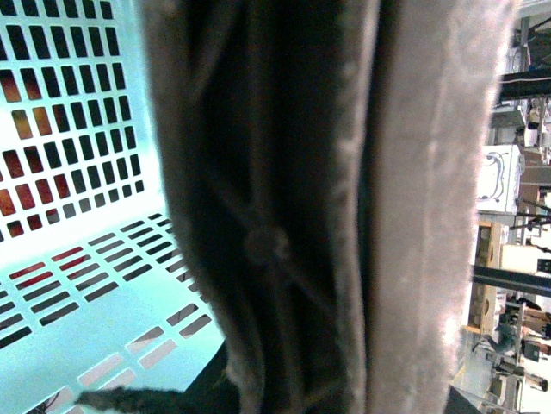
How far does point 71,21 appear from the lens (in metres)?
0.25

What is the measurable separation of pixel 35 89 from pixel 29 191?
0.248 ft

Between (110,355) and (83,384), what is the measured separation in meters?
0.02

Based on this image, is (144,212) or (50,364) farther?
(144,212)

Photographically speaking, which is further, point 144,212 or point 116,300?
point 144,212

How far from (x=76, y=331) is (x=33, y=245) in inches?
3.73

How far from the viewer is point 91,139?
28.1 cm

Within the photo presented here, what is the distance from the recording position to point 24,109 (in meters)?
0.24

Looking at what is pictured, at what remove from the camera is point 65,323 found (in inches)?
9.00

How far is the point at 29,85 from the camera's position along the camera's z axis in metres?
0.24

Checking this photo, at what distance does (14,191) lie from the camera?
251 millimetres

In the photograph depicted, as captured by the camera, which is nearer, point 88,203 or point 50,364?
point 50,364

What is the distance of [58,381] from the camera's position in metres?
0.20

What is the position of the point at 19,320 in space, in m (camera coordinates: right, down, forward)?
(-0.172, 0.073, 0.228)

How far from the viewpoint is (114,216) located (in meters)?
0.32

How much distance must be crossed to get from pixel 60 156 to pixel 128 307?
13.1cm

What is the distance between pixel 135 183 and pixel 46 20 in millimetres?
141

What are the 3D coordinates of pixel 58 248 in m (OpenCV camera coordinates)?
(-0.182, 0.031, 0.286)

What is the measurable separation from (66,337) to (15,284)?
2.95 inches

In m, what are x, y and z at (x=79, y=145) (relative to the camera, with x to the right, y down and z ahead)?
(-0.158, -0.053, 0.275)

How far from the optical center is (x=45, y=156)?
0.26m
